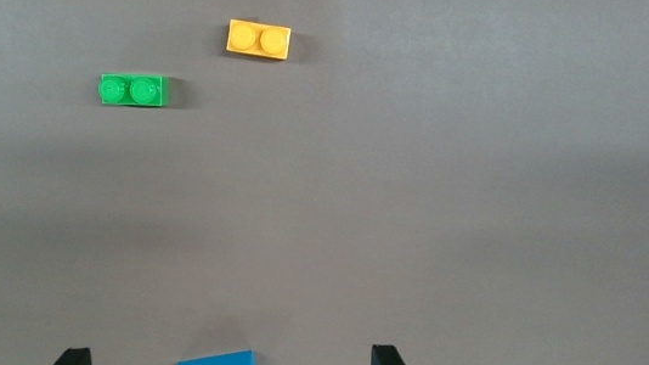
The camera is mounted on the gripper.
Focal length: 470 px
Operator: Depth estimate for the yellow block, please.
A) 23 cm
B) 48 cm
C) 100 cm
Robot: B)
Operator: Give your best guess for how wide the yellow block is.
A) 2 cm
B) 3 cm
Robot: B)
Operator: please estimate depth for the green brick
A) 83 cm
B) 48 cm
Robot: B)
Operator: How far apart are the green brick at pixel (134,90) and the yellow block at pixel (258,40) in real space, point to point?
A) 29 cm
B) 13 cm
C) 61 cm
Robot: B)
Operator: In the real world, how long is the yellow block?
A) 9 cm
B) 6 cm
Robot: B)
